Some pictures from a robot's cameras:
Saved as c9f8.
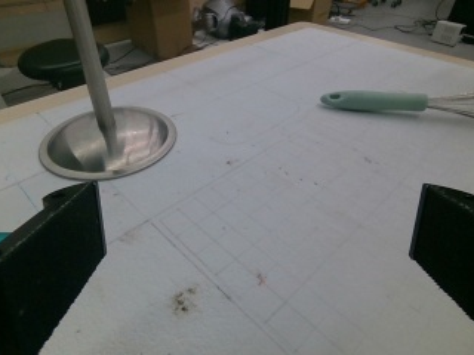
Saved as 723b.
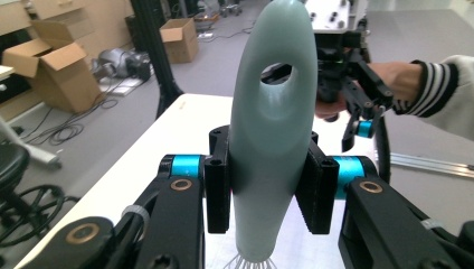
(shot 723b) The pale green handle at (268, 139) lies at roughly 8 cm from the camera.
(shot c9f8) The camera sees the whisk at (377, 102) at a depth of 41 cm.
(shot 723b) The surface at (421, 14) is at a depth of 313 cm.
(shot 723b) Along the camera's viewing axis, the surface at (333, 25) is 23 cm out.
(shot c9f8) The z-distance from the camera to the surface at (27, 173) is 30 cm.
